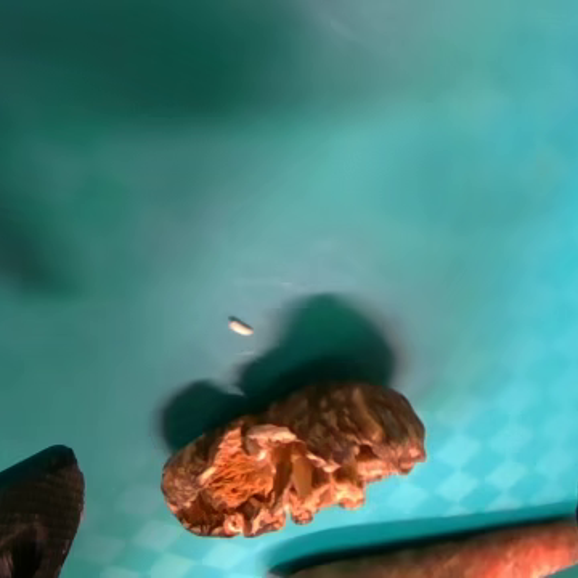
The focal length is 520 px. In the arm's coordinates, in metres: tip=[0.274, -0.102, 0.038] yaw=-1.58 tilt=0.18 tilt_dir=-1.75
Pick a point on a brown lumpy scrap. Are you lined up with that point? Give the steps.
Brown lumpy scrap: at (289, 463)
Going straight down, the gripper lands at: (298, 341)
Gap right in the picture: about -0.005 m
Gap up in the picture: about -0.025 m
Picture right, in the arm's axes = (cos(yaw), sin(yaw)) = (cos(-1.58), sin(-1.58)) = (-0.009, -1.000)
Picture up, in the arm's axes = (-sin(yaw), cos(yaw)) = (1.000, -0.009)
Move = gap right * picture right + gap up * picture up = -0.005 * (-0.009, -1.000) + (-0.025) * (1.000, -0.009) = (-0.025, 0.005) m
New position = tip + move = (0.274, -0.102) + (-0.025, 0.005) = (0.249, -0.097) m
Distance to move = sqrt((-0.025)^2 + 0.005^2) = 0.025 m
Lined up (within 0.02 m)? 0.025 >= 0.02, so no
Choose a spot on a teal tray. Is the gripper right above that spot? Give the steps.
Teal tray: at (496, 191)
Going straight down, the gripper lands at: (298, 341)
Gap right in the picture: about 0.049 m
Gap up in the picture: about 0.037 m
Picture right, in the arm's axes = (cos(yaw), sin(yaw)) = (cos(-1.58), sin(-1.58)) = (-0.009, -1.000)
Picture up, in the arm's axes = (-sin(yaw), cos(yaw)) = (1.000, -0.009)
Move = gap right * picture right + gap up * picture up = 0.049 * (-0.009, -1.000) + 0.037 * (1.000, -0.009) = (0.037, -0.049) m
New position = tip + move = (0.274, -0.102) + (0.037, -0.049) = (0.311, -0.151) m
Distance to move = sqrt(0.037^2 + (-0.049)^2) = 0.061 m
Lined up (within 0.02 m)? 0.061 >= 0.02, so no
